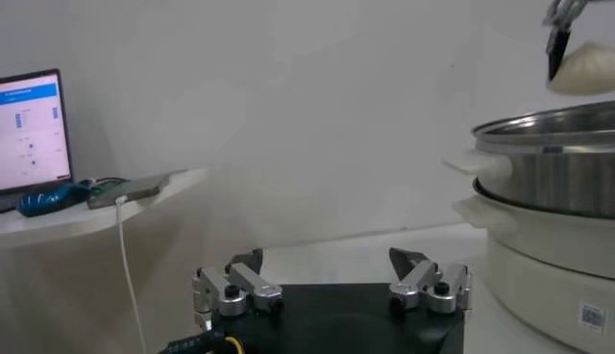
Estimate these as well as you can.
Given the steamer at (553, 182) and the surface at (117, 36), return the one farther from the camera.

Between the steamer at (553, 182) and the surface at (117, 36), the object deeper in the scene is the surface at (117, 36).

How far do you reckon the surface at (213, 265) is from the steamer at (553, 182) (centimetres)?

The distance separating the surface at (213, 265) and the steamer at (553, 182) is roughly 68.9 cm.

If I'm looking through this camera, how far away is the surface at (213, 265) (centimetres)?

The distance between the lens and the surface at (213, 265) is 76.6 cm.

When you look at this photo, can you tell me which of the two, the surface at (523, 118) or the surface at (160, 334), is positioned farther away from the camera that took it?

Of the surface at (523, 118) and the surface at (160, 334), the one with the larger depth is the surface at (160, 334).

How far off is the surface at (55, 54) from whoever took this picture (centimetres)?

From the look of it, the surface at (55, 54) is 69.2 cm from the camera.

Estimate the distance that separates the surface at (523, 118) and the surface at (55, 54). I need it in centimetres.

Taking depth into account, the surface at (523, 118) and the surface at (55, 54) are 92.0 cm apart.

